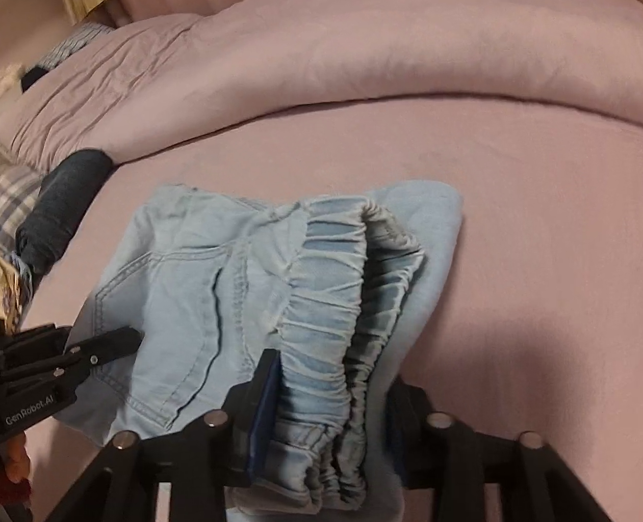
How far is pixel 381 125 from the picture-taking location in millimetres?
231

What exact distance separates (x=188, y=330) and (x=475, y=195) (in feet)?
0.592

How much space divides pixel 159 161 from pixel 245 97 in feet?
0.527

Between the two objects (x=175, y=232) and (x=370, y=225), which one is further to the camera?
(x=175, y=232)

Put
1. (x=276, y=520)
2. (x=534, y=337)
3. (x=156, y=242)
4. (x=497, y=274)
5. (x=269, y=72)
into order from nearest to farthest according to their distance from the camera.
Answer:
(x=276, y=520)
(x=534, y=337)
(x=497, y=274)
(x=156, y=242)
(x=269, y=72)

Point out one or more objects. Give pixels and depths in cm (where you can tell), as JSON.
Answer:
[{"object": "back pocket", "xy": [166, 316], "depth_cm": 16.9}, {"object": "bunched elastic waistband", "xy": [329, 306], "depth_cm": 9.9}, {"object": "dark rolled garment", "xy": [59, 204]}]

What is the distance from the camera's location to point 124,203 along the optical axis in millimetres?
334

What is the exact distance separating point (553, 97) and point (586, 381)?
0.218 meters

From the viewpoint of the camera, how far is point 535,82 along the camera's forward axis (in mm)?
173

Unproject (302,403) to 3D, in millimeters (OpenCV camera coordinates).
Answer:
(-7, 46, 94)

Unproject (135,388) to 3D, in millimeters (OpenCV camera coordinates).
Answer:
(-114, 75, 153)

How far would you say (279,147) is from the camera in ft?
0.858

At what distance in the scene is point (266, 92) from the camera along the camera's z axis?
274 millimetres

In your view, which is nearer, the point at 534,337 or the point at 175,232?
the point at 534,337

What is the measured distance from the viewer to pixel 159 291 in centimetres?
17.9

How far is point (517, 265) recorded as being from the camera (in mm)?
132

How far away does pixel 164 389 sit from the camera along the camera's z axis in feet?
0.483

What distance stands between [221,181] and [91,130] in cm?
52.5
